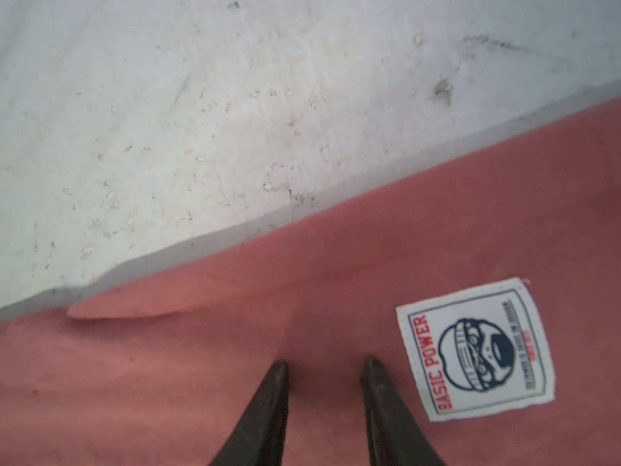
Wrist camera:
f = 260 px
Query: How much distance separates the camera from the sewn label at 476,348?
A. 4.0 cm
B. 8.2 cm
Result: B
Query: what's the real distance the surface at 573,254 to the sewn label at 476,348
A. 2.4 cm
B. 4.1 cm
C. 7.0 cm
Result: B
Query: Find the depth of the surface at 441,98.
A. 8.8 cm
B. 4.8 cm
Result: A
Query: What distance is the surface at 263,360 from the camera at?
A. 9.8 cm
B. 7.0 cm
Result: A
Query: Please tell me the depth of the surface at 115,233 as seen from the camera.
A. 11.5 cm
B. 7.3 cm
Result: A
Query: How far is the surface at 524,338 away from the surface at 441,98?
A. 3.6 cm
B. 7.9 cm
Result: B
